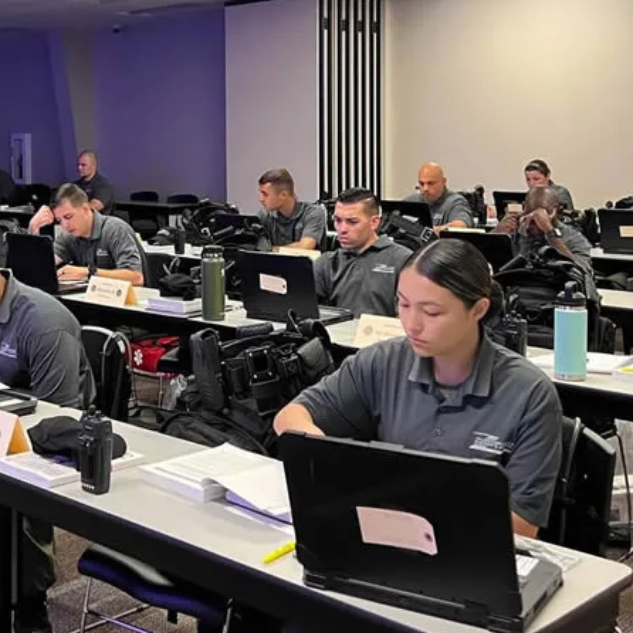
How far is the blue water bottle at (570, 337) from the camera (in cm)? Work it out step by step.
Edges: (570, 281), (570, 381)
Actual size ≈ 27.3 cm
Size in the image = 381 − 281 = 100 px
Focal length ≈ 1150 px
Distance from the camera = focal length × actual size ÷ size in the image = 1150 × 27.3 ÷ 100 = 313.9 cm
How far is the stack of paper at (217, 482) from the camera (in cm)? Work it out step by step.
Edges: (142, 467), (290, 509)
Actual size ≈ 29.9 cm
Size in the image = √((290 − 142)² + (509 − 467)²) = 154 px
Distance from the camera = focal length × actual size ÷ size in the image = 1150 × 29.9 ÷ 154 = 223.3 cm
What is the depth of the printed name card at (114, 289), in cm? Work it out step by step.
Edges: (86, 287), (136, 295)
Actual size ≈ 22.0 cm
Size in the image = √((136 − 86)² + (295 − 287)²) = 51 px
Distance from the camera = focal length × actual size ÷ size in the image = 1150 × 22.0 ÷ 51 = 496.1 cm
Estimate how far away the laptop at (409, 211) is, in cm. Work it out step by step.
Edges: (380, 201), (431, 217)
Actual size ≈ 36.3 cm
Size in the image = √((431 − 380)² + (217 − 201)²) = 53 px
Distance from the camera = focal length × actual size ÷ size in the image = 1150 × 36.3 ÷ 53 = 787.6 cm
